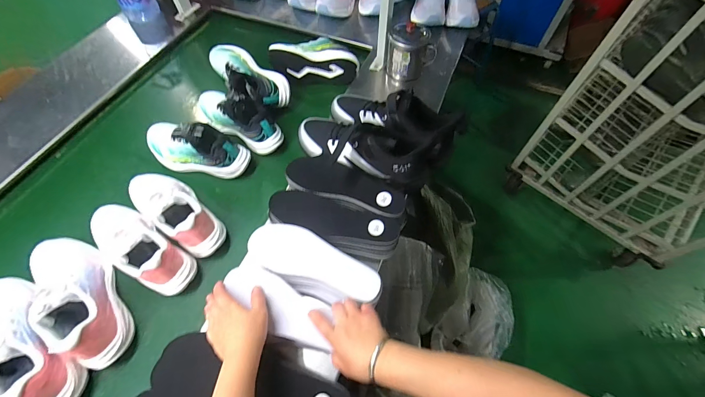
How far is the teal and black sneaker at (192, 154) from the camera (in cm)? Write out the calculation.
Edges: (146, 141), (251, 156)
Actual size parallel to the image plane ≈ 22.8 cm
Size in pixels = √((251 - 146)² + (156 - 141)²) = 106 px
Focal length ≈ 300 px
Distance from the camera = focal length · actual size / size in pixels = 300 · 22.8 / 106 = 64.5 cm
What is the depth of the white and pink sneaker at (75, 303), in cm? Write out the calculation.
Edges: (84, 241), (84, 367)
Actual size parallel to the image plane ≈ 20.7 cm
Size in pixels = 367 - 241 = 126 px
Distance from the camera = focal length · actual size / size in pixels = 300 · 20.7 / 126 = 49.3 cm
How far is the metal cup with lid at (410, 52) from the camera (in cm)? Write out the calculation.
Edges: (408, 21), (408, 82)
Actual size parallel to the image plane ≈ 15.4 cm
Size in pixels = 82 - 21 = 61 px
Distance from the camera = focal length · actual size / size in pixels = 300 · 15.4 / 61 = 75.7 cm
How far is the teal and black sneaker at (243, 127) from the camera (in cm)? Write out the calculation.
Edges: (200, 95), (282, 143)
Actual size parallel to the image plane ≈ 21.7 cm
Size in pixels = √((282 - 200)² + (143 - 95)²) = 95 px
Distance from the camera = focal length · actual size / size in pixels = 300 · 21.7 / 95 = 68.5 cm
